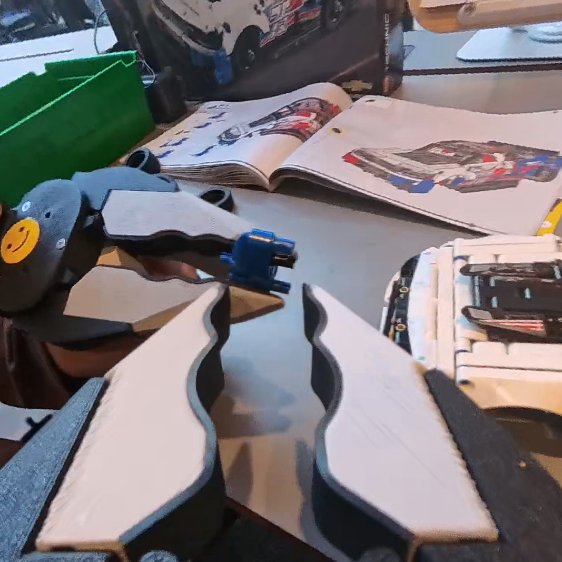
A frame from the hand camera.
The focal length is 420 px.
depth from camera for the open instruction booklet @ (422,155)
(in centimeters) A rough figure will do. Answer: 44 cm
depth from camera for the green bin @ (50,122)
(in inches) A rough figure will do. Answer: 21 in
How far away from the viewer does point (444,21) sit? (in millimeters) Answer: 541 mm
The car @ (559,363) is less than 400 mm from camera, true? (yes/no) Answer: yes
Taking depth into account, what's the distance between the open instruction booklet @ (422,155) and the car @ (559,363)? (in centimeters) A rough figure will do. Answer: 30 cm
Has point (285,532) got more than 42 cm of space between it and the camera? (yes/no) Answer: no
